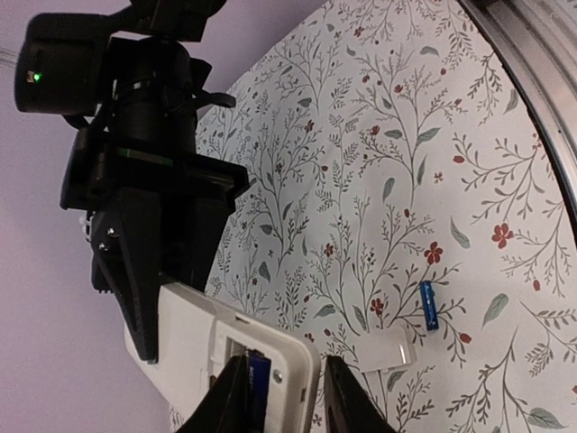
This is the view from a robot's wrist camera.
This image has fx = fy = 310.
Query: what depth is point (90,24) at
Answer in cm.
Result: 13.9 cm.
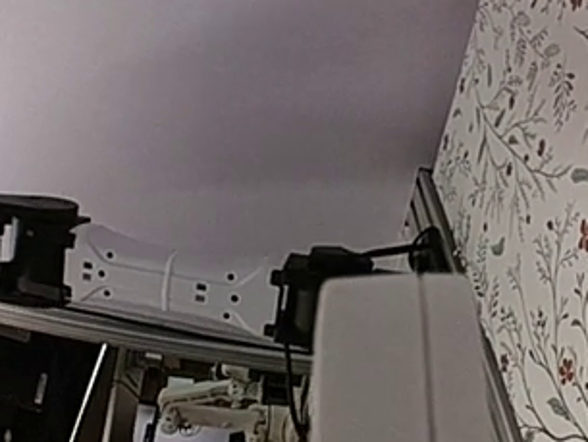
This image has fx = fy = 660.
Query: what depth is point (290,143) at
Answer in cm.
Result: 75.5 cm.
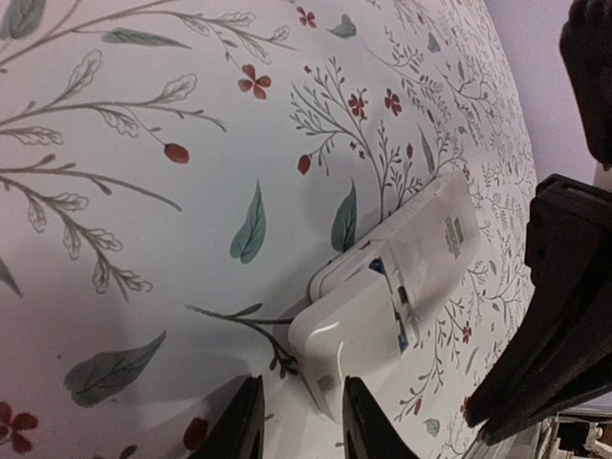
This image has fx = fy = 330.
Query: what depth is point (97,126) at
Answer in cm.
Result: 7.4 cm.
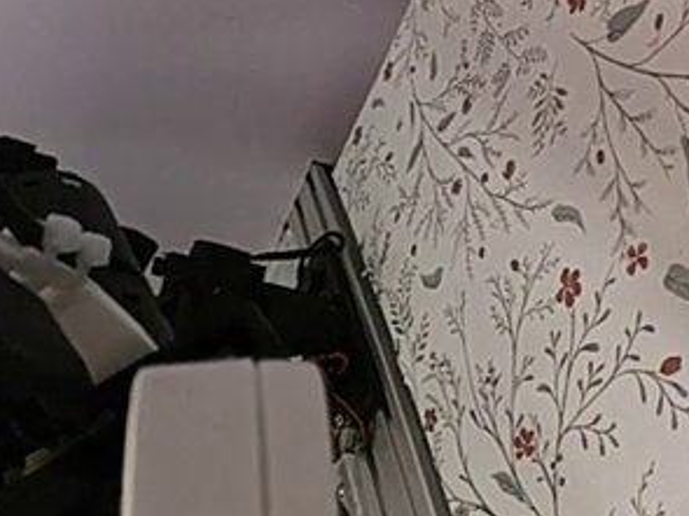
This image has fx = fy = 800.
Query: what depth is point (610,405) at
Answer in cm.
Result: 32.8 cm.
